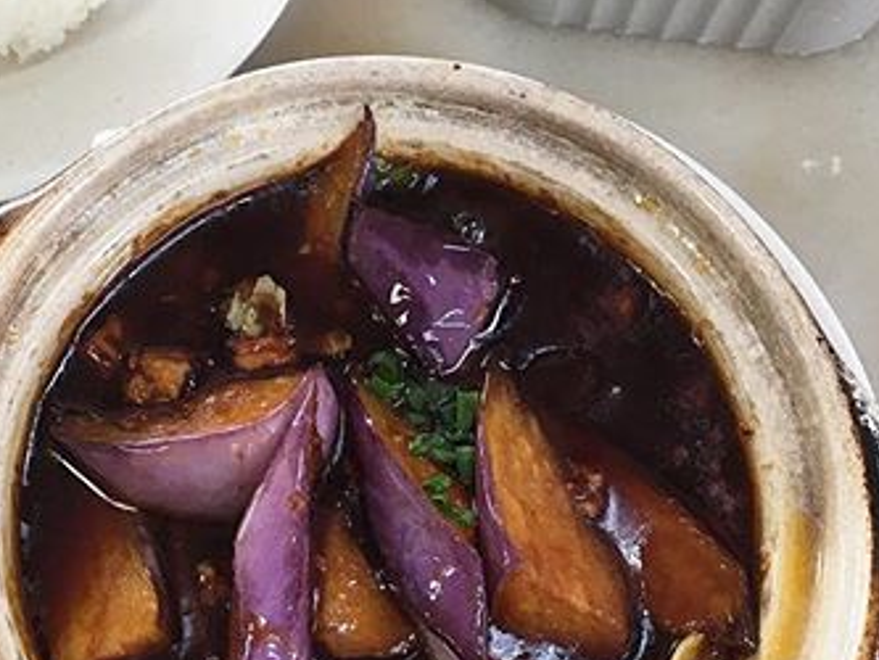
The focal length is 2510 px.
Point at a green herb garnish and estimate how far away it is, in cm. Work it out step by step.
Pixel: (431, 426)
Endpoints: (391, 352), (473, 521)
Span in the image = √((473 - 391)² + (521 - 352)²) = 188 px
True span ≈ 4.2 cm
Distance = focal length × true span / span in the image = 2510 × 4.2 / 188 = 56.1 cm
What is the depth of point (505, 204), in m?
0.579
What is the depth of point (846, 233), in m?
0.695
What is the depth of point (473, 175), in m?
0.580
